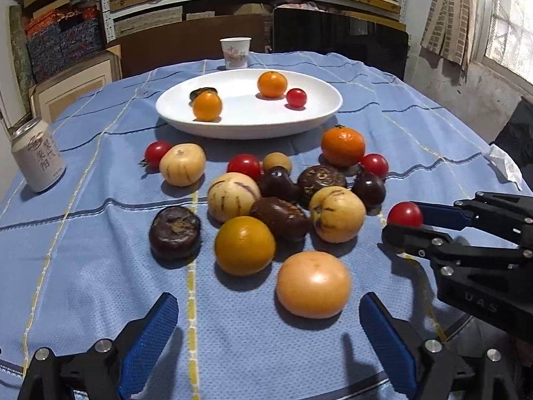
Before I do anything, I need to know how wide the smooth pale-orange fruit seen at (313, 284) is.
0.043 m.
